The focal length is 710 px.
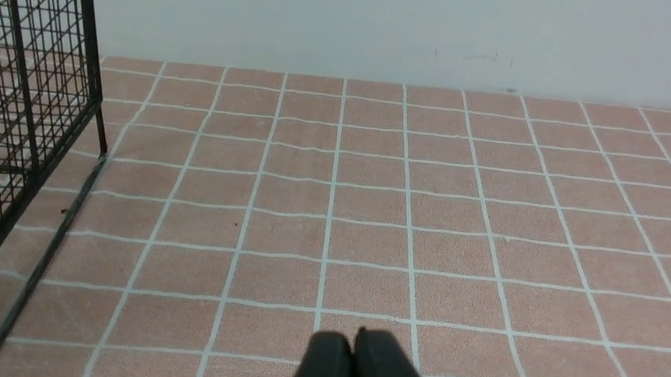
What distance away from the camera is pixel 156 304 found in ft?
1.156

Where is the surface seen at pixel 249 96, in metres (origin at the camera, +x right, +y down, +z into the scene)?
(-0.065, -0.070, 0.535)

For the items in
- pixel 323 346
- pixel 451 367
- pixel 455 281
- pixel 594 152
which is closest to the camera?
pixel 323 346

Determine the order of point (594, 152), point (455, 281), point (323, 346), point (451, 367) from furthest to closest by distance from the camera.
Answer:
point (594, 152), point (455, 281), point (451, 367), point (323, 346)

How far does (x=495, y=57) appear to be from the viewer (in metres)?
0.558

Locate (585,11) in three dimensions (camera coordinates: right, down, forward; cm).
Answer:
(18.5, -13.2, 53.2)

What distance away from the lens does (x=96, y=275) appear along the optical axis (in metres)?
0.367

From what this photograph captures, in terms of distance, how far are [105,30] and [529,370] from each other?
415 mm

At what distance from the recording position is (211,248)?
0.390 metres

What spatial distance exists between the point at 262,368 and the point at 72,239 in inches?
5.50

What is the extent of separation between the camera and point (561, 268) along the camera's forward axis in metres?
0.396

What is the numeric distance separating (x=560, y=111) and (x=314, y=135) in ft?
0.645

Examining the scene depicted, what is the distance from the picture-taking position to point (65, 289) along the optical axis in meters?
0.357

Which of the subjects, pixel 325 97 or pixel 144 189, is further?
pixel 325 97

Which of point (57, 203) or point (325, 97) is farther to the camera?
point (325, 97)

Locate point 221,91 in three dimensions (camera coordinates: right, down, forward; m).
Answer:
(-0.087, -0.074, 0.539)

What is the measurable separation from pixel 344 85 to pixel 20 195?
0.922ft

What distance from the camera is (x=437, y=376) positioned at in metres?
0.327

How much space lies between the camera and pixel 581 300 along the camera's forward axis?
37.6cm

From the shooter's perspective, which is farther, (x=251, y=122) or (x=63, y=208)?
(x=251, y=122)

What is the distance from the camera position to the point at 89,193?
423 millimetres

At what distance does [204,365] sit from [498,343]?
0.142 meters

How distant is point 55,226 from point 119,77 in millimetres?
183
